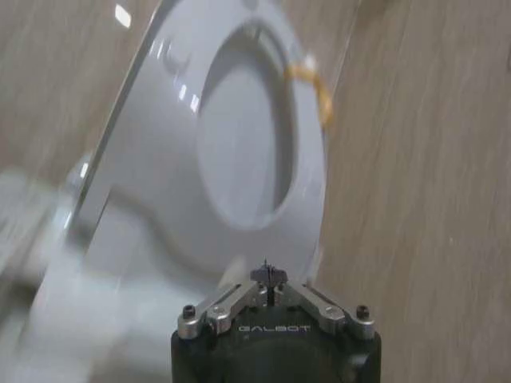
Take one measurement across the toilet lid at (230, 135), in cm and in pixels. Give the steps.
Actual size ≈ 36.7 cm
Opposite edges: (120, 95), (324, 169)
Size in pixels = sqrt((324 - 120)^2 + (169 - 95)^2) = 217 px
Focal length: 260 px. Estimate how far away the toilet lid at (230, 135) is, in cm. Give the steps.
Depth = focal length * actual size / size in pixels = 260 * 36.7 / 217 = 44.0 cm
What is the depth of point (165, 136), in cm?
34.1
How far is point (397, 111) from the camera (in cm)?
80.1
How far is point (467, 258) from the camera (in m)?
0.538
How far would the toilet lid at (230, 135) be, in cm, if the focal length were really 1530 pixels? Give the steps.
Depth = focal length * actual size / size in pixels = 1530 * 36.7 / 217 = 258.8 cm
